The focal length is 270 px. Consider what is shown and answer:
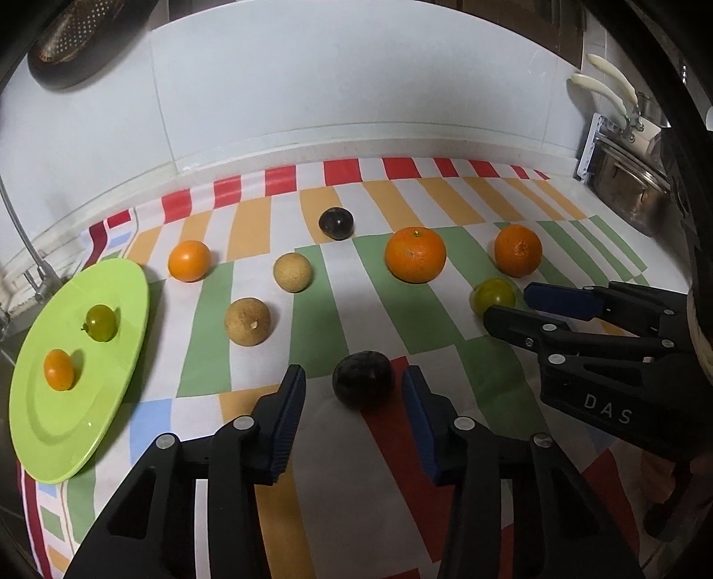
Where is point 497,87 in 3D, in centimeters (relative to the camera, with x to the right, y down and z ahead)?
(21.2, -31.9, 26.8)

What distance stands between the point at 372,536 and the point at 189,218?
333mm

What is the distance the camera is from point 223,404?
130 mm

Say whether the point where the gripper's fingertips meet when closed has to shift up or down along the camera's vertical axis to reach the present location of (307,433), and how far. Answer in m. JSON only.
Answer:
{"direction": "down", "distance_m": 0.029}

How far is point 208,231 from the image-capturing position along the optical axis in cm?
24.2

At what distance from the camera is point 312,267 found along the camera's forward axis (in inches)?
7.91

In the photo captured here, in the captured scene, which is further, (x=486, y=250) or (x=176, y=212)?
(x=176, y=212)

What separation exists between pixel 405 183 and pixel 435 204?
57 mm

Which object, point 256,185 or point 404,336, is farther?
point 256,185

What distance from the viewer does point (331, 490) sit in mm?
103

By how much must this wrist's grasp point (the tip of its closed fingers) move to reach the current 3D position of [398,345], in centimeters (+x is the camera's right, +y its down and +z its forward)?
(2.6, -1.0, 2.5)

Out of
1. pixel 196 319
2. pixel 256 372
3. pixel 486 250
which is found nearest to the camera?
pixel 256 372

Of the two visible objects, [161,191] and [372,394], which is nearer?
[372,394]

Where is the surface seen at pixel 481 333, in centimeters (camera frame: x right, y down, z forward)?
(8.1, 1.9, 15.9)

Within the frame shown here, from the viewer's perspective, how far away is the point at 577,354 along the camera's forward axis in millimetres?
82

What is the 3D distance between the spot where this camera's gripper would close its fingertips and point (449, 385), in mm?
54

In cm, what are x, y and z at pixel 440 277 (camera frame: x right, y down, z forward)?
(6.4, -1.9, 19.3)

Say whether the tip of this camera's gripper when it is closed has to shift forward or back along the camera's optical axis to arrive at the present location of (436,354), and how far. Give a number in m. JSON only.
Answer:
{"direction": "forward", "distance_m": 0.020}

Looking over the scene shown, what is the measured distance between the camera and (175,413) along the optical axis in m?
0.123

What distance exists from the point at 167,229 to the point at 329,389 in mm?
267

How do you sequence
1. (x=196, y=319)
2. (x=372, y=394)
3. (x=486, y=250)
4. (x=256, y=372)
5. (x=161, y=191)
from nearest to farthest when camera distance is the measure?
(x=372, y=394), (x=256, y=372), (x=196, y=319), (x=486, y=250), (x=161, y=191)

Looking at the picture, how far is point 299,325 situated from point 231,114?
0.866 feet

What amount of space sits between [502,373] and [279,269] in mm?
153

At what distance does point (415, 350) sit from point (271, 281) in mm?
111

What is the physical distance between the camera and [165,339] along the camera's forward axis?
15.7 cm

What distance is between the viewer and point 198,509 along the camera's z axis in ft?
0.293

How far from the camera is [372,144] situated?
0.302 meters
